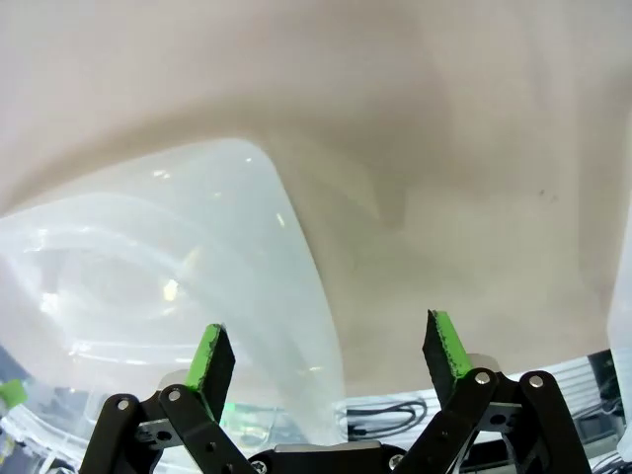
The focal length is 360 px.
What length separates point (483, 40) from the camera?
0.108 metres

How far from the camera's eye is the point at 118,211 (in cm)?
17.8

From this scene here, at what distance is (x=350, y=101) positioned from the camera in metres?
0.131

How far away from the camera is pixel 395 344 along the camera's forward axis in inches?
8.50

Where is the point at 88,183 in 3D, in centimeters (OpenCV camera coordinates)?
(-12.6, -3.4, 16.8)

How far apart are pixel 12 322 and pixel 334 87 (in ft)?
1.386

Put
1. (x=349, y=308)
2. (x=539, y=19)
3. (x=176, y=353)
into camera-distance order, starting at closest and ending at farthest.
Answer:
1. (x=539, y=19)
2. (x=349, y=308)
3. (x=176, y=353)

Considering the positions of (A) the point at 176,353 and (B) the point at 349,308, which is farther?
(A) the point at 176,353

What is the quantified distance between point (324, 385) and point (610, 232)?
8.52 inches

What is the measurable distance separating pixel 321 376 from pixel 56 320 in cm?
24.5

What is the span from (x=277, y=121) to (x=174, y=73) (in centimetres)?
5.0

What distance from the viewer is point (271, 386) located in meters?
0.262

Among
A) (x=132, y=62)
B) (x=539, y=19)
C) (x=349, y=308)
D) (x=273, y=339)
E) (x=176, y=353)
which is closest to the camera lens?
(x=539, y=19)

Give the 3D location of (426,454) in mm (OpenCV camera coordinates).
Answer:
(25, 48, 69)

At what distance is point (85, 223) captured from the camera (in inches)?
7.35

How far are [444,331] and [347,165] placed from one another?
3.05 inches

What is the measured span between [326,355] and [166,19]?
0.212m

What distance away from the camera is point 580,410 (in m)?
0.504

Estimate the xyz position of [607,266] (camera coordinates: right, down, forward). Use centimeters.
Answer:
(17.0, 1.3, 15.9)

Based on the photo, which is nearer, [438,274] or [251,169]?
[251,169]

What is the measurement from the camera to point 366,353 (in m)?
0.225

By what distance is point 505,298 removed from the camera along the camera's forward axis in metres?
0.183
